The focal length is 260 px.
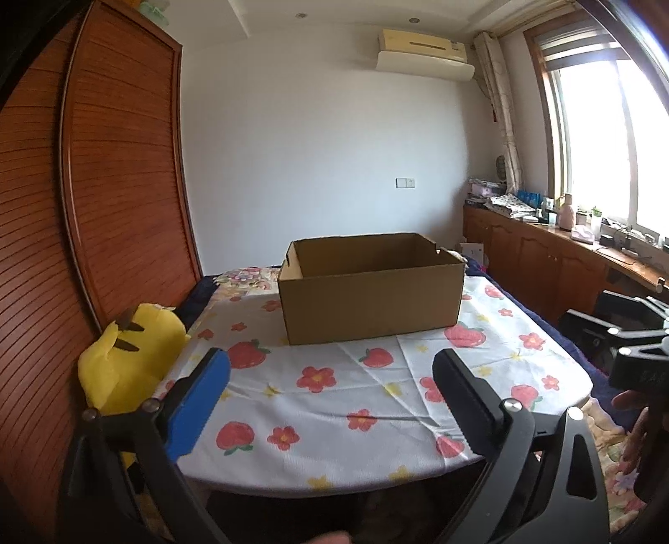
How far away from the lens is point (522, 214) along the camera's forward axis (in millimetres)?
1384

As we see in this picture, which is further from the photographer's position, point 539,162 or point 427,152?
point 427,152

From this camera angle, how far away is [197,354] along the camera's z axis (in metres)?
0.389

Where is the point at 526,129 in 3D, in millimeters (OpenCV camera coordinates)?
(1556, -1186, 1361)

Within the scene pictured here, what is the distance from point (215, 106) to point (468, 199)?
93.43 inches

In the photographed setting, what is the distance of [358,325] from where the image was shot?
1.336 ft

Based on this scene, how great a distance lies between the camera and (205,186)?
6.373 feet

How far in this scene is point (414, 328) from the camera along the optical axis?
1.377ft

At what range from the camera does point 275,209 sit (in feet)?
6.774

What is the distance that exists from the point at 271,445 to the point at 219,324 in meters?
0.315

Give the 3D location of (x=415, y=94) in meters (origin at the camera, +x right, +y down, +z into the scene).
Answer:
(0.711, -1.558, 1.713)

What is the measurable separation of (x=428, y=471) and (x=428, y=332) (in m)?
0.261

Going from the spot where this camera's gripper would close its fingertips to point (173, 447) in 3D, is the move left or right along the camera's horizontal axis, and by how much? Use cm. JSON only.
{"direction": "left", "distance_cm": 4.9}

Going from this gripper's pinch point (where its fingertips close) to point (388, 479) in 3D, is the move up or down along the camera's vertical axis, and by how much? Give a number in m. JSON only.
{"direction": "down", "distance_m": 0.164}

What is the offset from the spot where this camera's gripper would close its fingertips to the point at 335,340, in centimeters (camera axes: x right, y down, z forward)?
(0.4, 7.1, 28.6)

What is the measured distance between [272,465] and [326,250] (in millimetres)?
465

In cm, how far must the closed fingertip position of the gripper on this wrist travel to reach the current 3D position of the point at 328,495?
18.8

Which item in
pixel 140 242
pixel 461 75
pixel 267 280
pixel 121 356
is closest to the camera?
pixel 121 356

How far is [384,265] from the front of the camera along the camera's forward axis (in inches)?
24.12

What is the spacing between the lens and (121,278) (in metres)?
0.617

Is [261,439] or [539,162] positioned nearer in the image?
[261,439]

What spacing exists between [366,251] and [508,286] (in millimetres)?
1591

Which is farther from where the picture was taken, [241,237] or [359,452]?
[241,237]

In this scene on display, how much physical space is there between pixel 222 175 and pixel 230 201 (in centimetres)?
24.7

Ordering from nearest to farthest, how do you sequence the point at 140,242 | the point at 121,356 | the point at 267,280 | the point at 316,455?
the point at 316,455, the point at 121,356, the point at 140,242, the point at 267,280

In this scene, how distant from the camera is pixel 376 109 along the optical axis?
177.4 centimetres

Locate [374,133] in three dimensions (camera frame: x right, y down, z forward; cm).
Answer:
(33.7, -117.4, 185.5)
